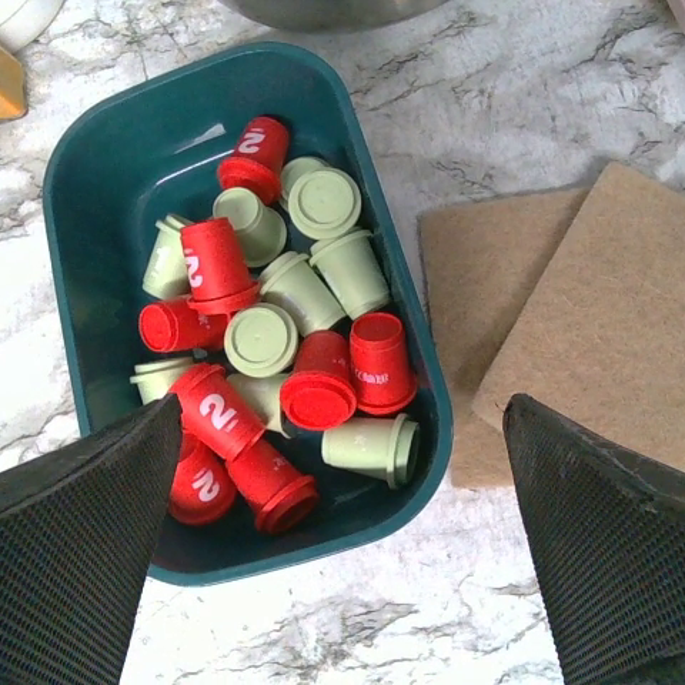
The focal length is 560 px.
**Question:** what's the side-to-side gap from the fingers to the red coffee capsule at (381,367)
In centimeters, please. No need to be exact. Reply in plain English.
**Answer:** The side-to-side move that centers the gripper on the red coffee capsule at (381,367) is 2 cm to the right.

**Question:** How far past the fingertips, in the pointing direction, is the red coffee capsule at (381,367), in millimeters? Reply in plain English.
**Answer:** The red coffee capsule at (381,367) lies ahead of the gripper tips, along the gripper axis, by 77 mm.

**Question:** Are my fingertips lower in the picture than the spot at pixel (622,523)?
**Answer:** Nope.

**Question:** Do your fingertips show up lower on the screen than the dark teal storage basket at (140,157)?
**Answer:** Yep.

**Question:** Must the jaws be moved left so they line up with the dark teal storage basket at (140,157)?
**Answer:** yep

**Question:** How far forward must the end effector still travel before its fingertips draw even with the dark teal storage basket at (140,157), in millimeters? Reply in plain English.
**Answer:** The approach depth from the fingertips to the dark teal storage basket at (140,157) is about 206 mm.

